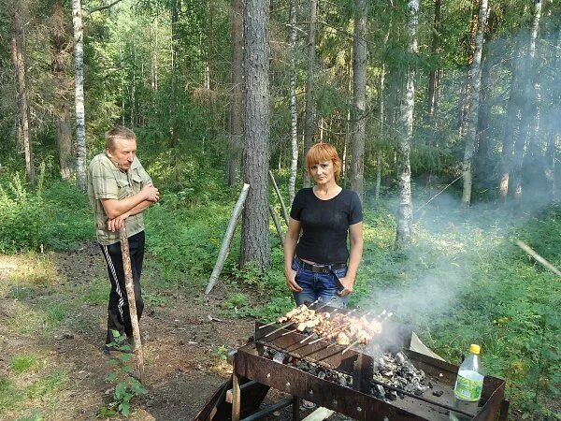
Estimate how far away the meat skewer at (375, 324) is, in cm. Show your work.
Edge pixels: (384, 309), (342, 354)
True size ≈ 40.7 cm
Size in the image = sqrt((384 - 342)^2 + (354 - 309)^2) = 62 px
Focal length ≈ 450 px
Depth = focal length * true size / size in the image = 450 * 40.7 / 62 = 295.4 cm
